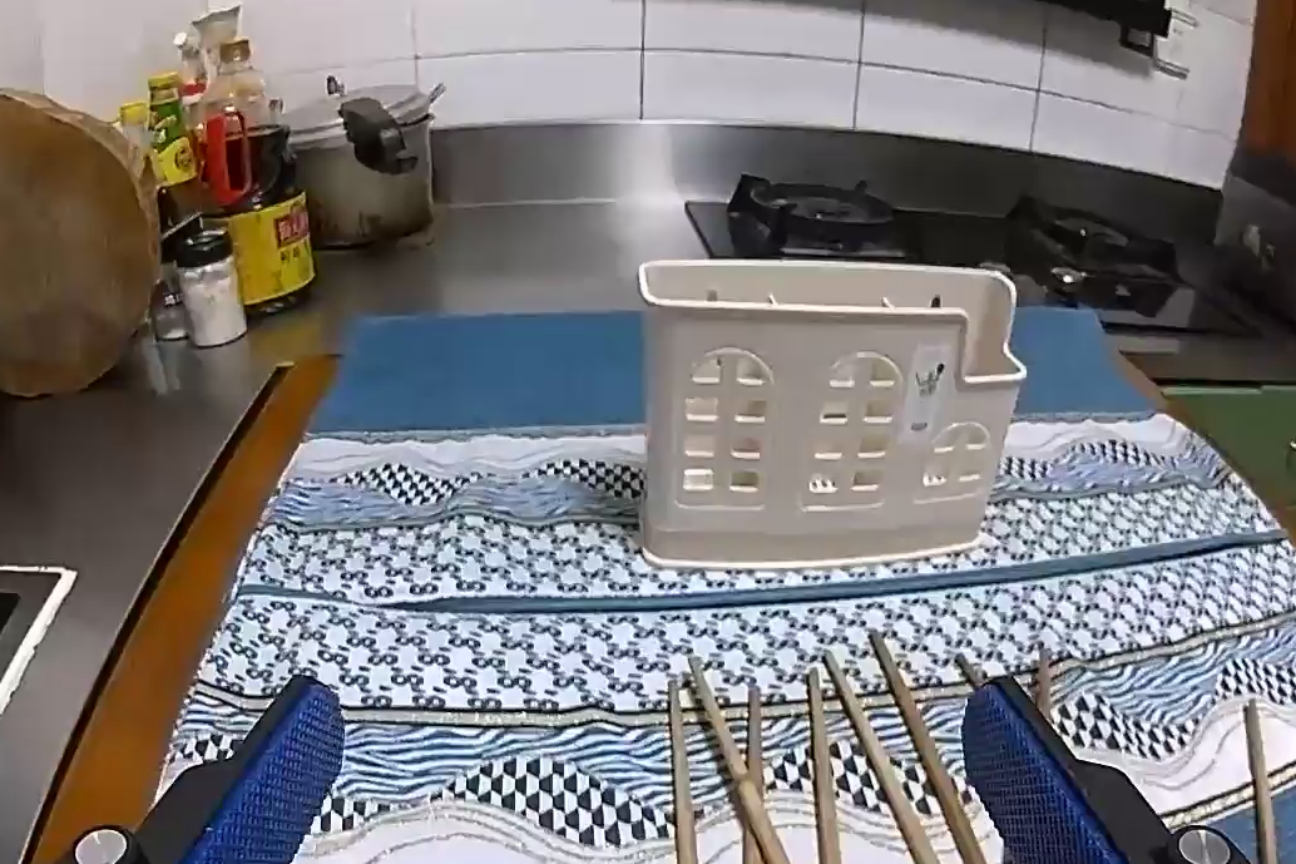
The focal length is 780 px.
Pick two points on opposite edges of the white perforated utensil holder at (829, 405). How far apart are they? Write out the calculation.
Actual size ≈ 15.6 cm
Edge pixels: (832, 262), (832, 563)
Apparent size = 563 − 262 = 301 px
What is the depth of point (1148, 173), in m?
1.142
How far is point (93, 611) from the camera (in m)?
0.372
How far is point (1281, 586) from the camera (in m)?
0.378
